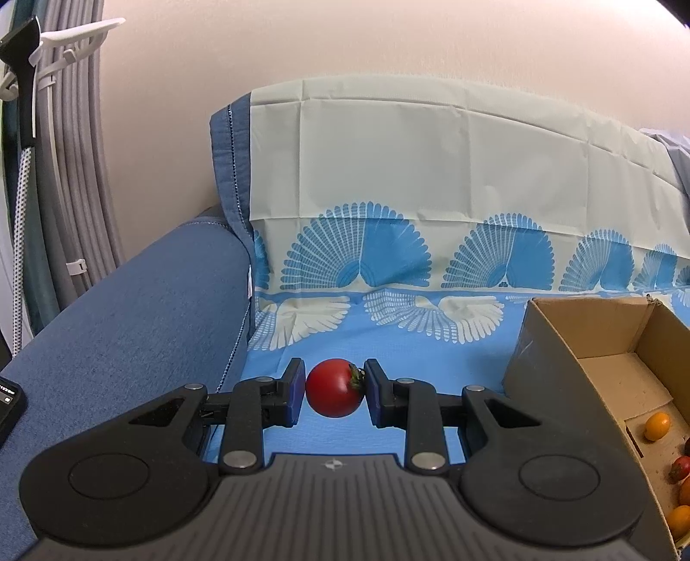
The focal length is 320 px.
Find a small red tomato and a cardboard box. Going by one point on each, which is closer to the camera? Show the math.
Small red tomato: at (334, 390), depth ≈ 13.4 cm
Cardboard box: at (597, 365), depth ≈ 35.3 cm
Compare the depths: 13.4 < 35.3
Closer: small red tomato
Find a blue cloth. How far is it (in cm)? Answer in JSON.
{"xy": [164, 324], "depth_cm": 29.2}
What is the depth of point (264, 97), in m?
0.503
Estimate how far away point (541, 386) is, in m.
0.289
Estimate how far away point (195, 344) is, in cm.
32.1
